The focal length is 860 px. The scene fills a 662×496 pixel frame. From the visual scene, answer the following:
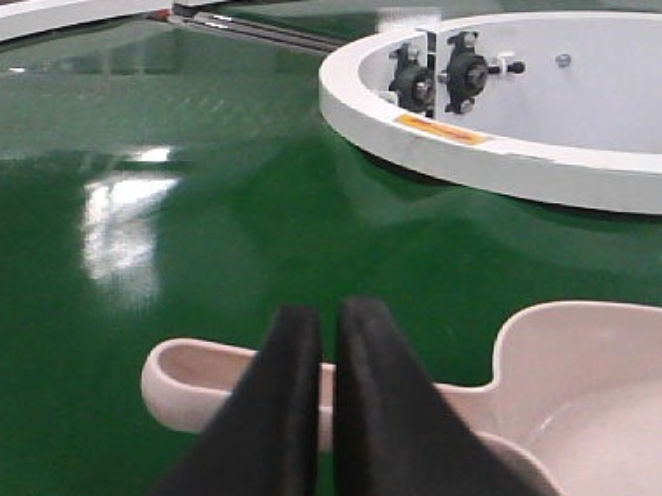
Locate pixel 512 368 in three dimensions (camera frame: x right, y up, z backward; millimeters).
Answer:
(74, -49, -363)

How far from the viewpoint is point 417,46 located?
39.61 inches

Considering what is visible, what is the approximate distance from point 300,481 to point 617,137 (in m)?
1.132

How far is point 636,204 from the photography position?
60.6cm

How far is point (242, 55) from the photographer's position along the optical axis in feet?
3.557

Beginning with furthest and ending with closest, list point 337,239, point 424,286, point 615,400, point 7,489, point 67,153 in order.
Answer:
point 67,153 → point 337,239 → point 424,286 → point 615,400 → point 7,489

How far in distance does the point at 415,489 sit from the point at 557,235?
0.534 metres

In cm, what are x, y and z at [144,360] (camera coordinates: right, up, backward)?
(-9.7, -5.7, -45.7)

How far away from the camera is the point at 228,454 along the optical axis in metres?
0.081

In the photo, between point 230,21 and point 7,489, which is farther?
point 230,21

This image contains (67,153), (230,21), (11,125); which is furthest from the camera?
(230,21)

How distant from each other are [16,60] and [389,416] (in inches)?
42.17

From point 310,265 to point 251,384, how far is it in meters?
0.459

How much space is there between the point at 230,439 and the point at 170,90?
2.894 feet

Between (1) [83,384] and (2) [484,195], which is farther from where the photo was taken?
(2) [484,195]

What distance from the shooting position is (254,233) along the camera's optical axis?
595mm

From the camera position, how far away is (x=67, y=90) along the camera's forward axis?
3.024 feet

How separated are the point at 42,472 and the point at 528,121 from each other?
891 millimetres

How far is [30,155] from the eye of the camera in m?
0.732

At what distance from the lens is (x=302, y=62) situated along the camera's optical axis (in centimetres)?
103.8

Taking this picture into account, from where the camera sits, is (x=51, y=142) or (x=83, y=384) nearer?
(x=83, y=384)

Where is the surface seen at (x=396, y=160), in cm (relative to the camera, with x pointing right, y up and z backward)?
(5.2, 7.0, -69.4)

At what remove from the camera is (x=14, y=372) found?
44.5 cm
